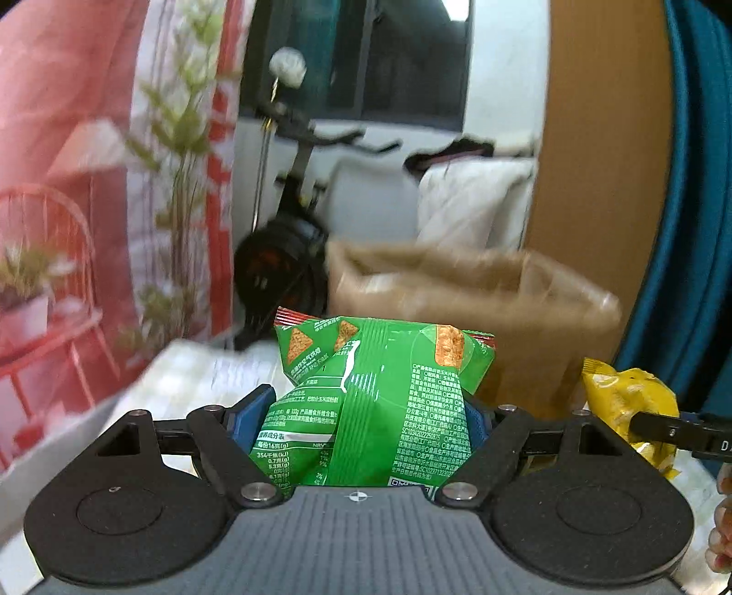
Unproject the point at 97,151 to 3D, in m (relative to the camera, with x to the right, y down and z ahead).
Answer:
(-0.618, -0.371, 0.549)

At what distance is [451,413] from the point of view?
117 millimetres

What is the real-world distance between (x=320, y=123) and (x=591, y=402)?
63.43 inches

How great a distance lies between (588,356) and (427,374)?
28.9 cm

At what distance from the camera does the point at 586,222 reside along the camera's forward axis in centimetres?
61.5

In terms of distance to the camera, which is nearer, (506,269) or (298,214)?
(506,269)

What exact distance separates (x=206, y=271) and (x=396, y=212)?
798 mm

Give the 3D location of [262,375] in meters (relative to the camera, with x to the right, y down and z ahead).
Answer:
(-0.158, 0.100, 0.511)

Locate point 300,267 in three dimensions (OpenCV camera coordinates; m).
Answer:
(-0.241, -0.165, 1.291)

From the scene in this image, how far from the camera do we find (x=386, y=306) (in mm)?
256

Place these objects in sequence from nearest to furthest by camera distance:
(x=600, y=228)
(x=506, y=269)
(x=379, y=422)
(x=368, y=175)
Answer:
(x=379, y=422)
(x=506, y=269)
(x=600, y=228)
(x=368, y=175)

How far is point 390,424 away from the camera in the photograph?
0.370 feet

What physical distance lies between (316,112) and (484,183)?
1.11 meters

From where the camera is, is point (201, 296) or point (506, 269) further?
point (201, 296)

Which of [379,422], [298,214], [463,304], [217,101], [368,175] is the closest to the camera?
[379,422]

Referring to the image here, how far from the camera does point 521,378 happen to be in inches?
11.96

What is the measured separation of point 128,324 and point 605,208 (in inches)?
48.20

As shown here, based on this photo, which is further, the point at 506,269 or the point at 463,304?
the point at 506,269

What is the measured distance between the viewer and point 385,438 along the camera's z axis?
0.11 m

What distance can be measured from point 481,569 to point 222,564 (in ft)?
0.13

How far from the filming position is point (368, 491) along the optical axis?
0.06 meters

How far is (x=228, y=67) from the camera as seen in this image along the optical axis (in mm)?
796

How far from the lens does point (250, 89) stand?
4.683 ft
